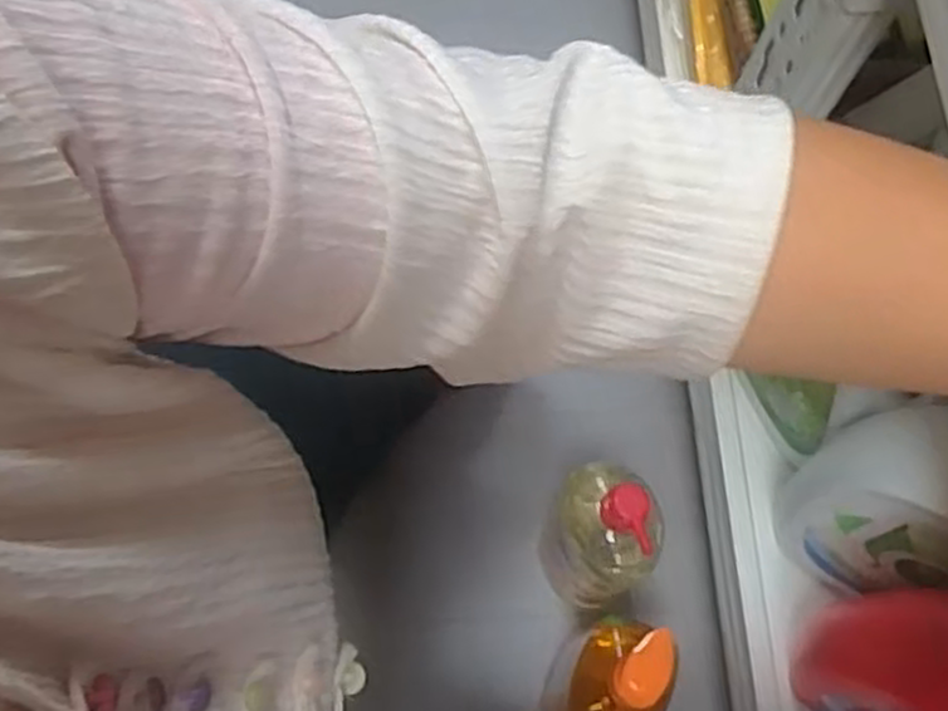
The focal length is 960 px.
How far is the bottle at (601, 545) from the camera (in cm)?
81.7
